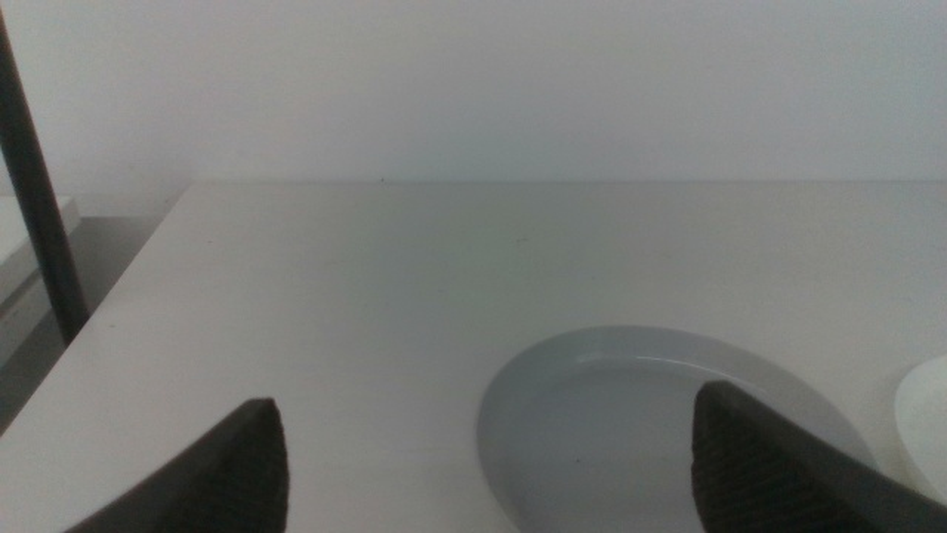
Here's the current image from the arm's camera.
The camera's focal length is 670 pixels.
The left/right gap between the gripper fingers and the grey bowl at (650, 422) measures 88 millimetres to the right.
In this image, the dark pole sits on the gripper's left.
Along where the gripper points, the separation between its tips and the dark pole is 268 millimetres.
